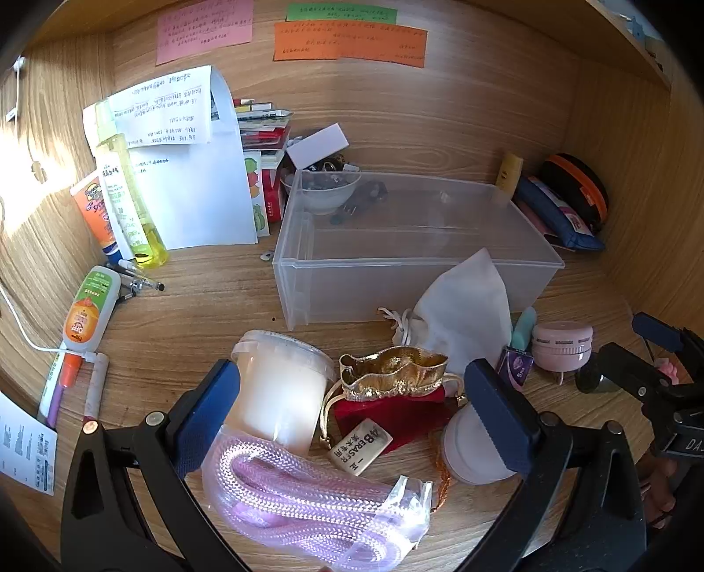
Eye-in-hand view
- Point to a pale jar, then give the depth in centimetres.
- (475, 453), 12.5 centimeters
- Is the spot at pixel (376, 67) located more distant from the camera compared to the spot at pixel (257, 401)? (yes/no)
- yes
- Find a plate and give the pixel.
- I can't find the plate in this picture.
